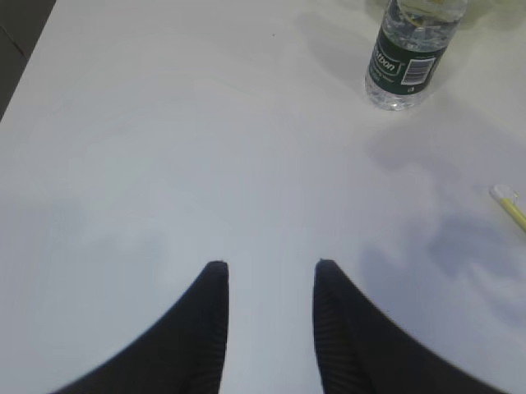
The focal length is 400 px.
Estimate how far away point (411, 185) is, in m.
0.359
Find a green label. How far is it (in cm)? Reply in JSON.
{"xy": [403, 71], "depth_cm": 34.5}
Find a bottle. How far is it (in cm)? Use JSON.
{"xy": [419, 28], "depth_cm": 31.0}
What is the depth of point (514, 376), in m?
0.290
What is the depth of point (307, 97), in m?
0.406
